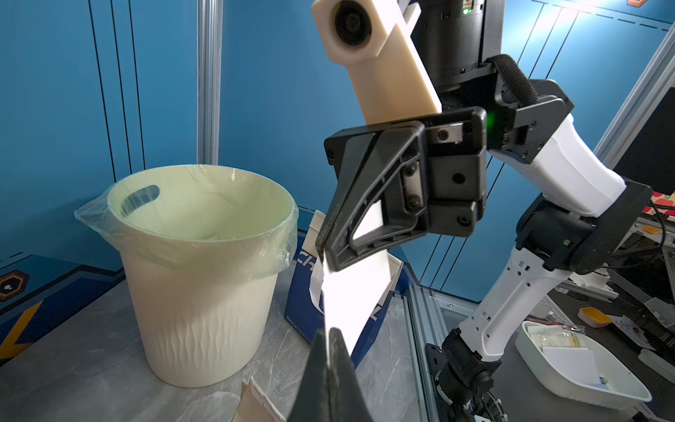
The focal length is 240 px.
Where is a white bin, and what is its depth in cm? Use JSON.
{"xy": [198, 226], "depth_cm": 51.5}
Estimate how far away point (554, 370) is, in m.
0.545
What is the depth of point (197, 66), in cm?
64.5
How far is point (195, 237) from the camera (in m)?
0.519
